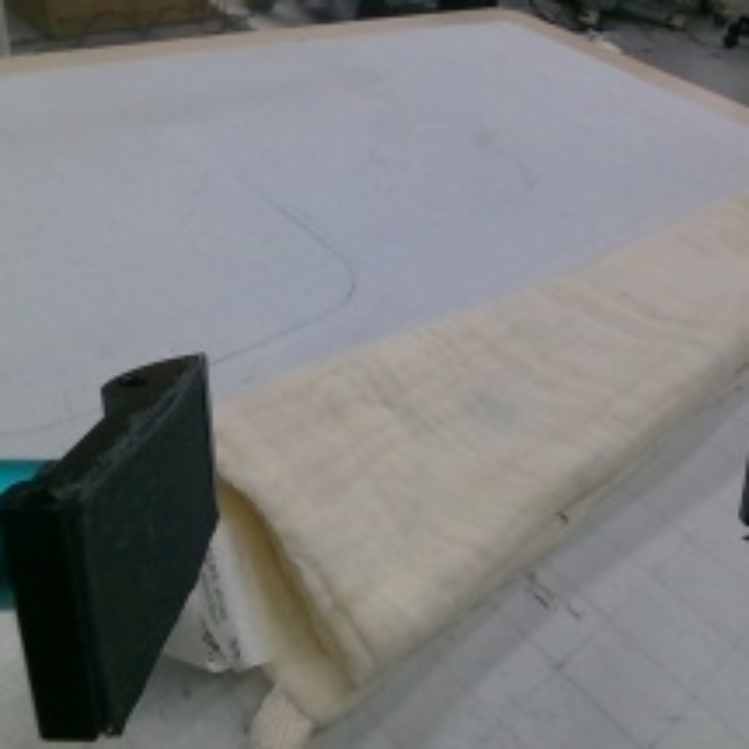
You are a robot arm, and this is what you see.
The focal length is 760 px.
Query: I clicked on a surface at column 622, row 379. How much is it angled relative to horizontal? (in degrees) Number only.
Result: 10
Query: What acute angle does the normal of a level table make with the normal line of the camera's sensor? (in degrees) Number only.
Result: 50
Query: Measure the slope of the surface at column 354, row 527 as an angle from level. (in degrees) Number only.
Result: 23
